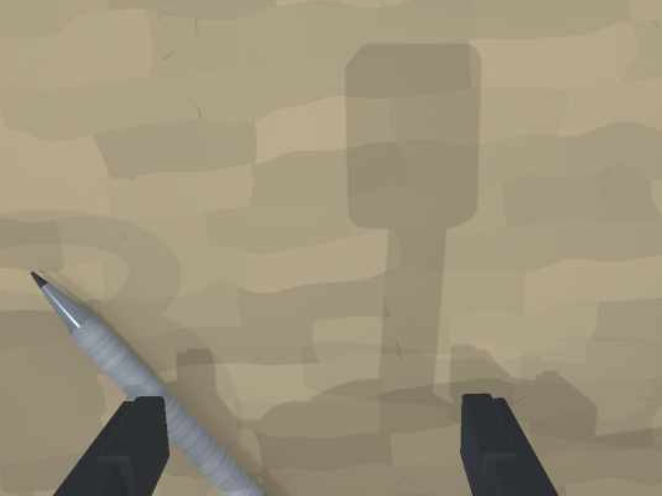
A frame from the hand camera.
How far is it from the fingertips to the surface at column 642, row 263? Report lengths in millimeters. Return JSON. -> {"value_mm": 109}
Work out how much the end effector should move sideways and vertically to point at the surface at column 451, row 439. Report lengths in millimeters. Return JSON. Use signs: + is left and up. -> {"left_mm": -43, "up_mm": -32}
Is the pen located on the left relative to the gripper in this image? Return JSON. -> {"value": true}
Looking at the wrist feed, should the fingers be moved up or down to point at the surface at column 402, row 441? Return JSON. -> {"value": "down"}
